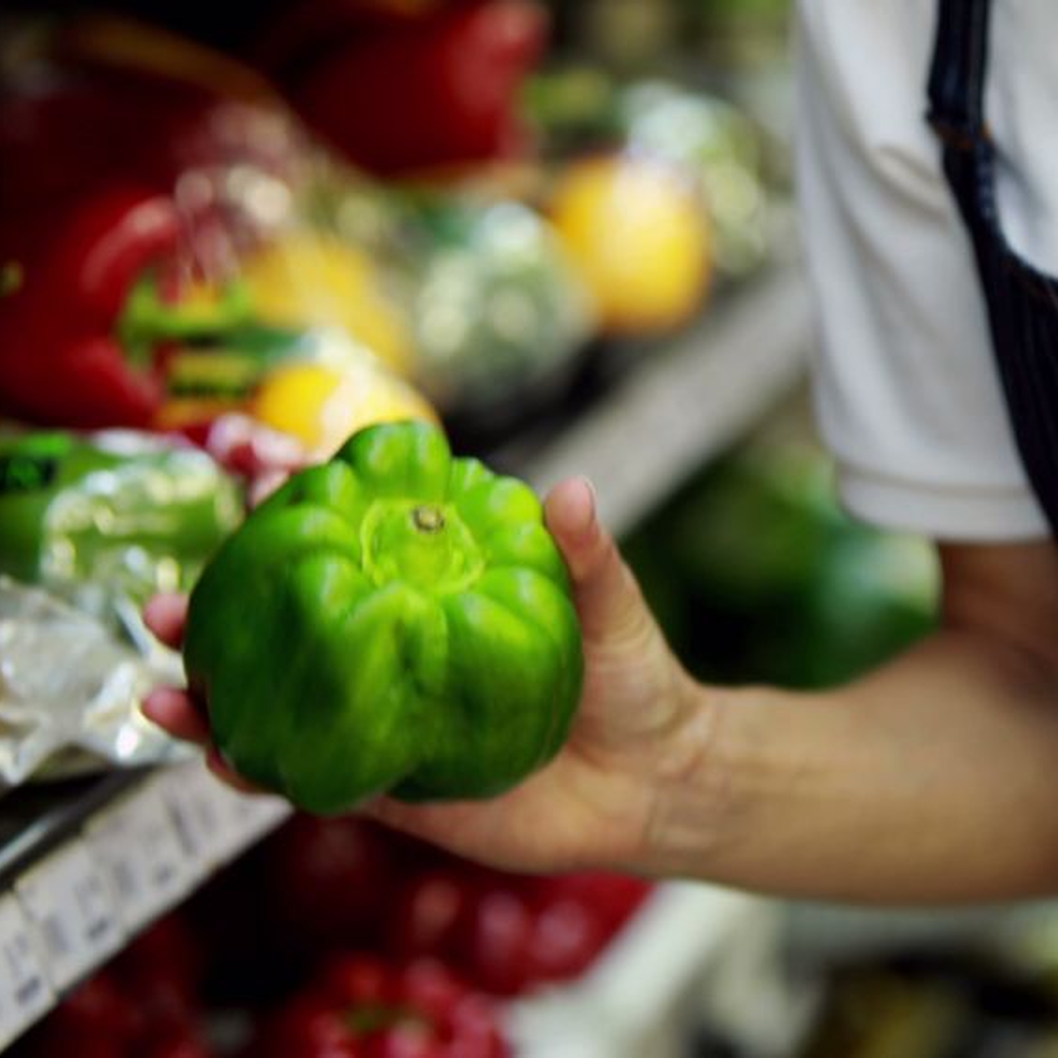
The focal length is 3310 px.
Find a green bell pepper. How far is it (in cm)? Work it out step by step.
Pixel: (387, 632)
Endpoints: (193, 687), (567, 576)
Apparent size = √((567 - 193)² + (687 - 576)²) = 390 px
Physical size ≈ 9.4 cm
Distance from the camera = focal length × physical size / apparent size = 3310 × 9.4 / 390 = 79.8 cm
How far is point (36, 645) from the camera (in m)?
0.850
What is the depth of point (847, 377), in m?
0.924
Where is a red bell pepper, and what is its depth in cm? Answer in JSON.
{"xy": [90, 307], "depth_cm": 96.2}
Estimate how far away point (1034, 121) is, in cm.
85.7
